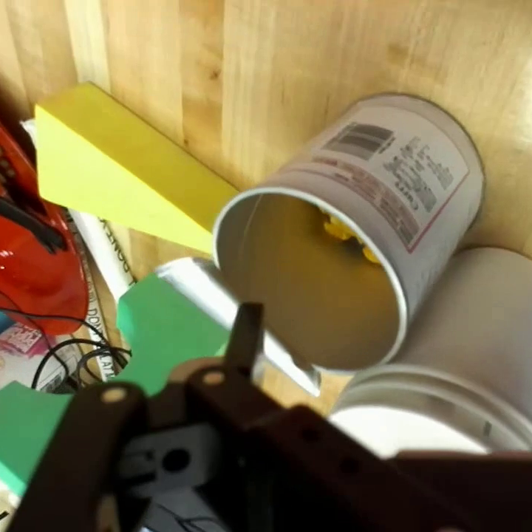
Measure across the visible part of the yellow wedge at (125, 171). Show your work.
Physical size ≈ 6.1 cm
Edge pixels: (104, 219), (147, 124)
Size in the image = √((147 − 104)² + (219 − 124)²) = 104 px
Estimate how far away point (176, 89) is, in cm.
28.3
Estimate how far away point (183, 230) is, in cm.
28.4
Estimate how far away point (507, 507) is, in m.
0.083
